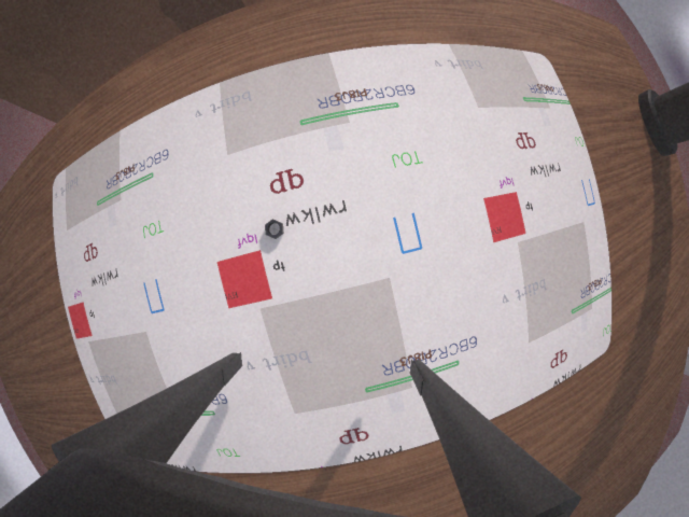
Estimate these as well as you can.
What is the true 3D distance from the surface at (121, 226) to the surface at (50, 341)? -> Best guess: 17.0 cm.
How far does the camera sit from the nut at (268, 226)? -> Looks like 14.8 cm.
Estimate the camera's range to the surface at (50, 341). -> I'd estimate 14.9 cm.
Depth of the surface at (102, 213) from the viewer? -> 14.7 cm.
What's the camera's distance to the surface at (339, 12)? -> 14.9 cm, roughly.
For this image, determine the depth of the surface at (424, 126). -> 15.2 cm, roughly.
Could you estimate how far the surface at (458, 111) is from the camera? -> 15.2 cm from the camera.
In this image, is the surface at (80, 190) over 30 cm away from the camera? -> No.
